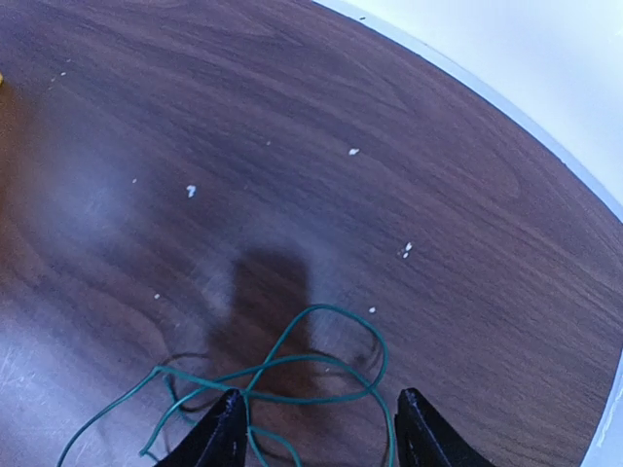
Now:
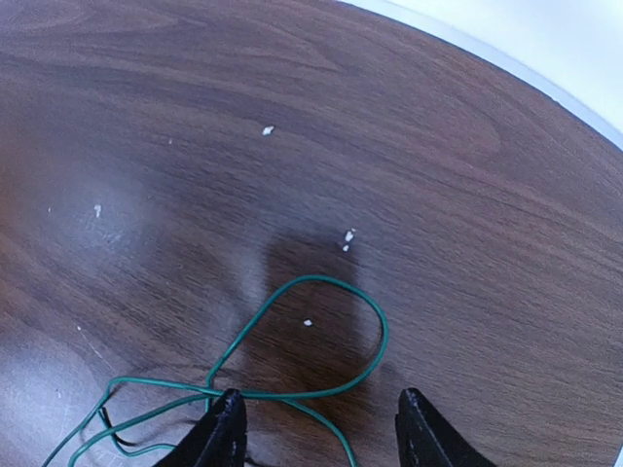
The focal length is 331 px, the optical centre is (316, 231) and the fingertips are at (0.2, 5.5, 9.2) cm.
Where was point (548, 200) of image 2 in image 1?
[549, 241]
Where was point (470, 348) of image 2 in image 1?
[483, 345]
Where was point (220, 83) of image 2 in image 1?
[313, 101]
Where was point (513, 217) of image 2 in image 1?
[523, 250]
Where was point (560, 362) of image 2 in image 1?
[546, 367]
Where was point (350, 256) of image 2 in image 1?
[408, 262]
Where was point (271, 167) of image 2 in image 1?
[354, 182]
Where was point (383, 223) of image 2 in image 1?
[433, 240]
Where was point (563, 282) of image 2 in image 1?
[553, 305]
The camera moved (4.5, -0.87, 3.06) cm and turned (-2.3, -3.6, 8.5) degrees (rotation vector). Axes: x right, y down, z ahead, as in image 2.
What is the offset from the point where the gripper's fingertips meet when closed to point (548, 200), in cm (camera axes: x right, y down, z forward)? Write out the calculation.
In image 1: (549, 241)
Lens distortion: too large to triangulate
Estimated depth ≈ 14.2 cm
Right of the camera ≈ 12.1 cm
Down from the camera ≈ -1.6 cm
Offset = (right, down, depth) − fingertips = (12.1, -1.6, 14.2) − (0.2, 5.5, 9.2) = (11.9, -7.1, 5.0) cm
If I closed now, would that point be between the fingertips? no
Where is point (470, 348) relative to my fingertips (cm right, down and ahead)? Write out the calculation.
In image 1: (483, 345)
Lens distortion: too large to triangulate
Estimated depth ≈ 12.5 cm
Right of the camera ≈ 6.6 cm
Down from the camera ≈ 5.0 cm
Offset = (right, down, depth) − fingertips = (6.6, 5.0, 12.5) − (0.2, 5.5, 9.2) = (6.4, -0.5, 3.3) cm
If I closed now, would that point be between the fingertips? no
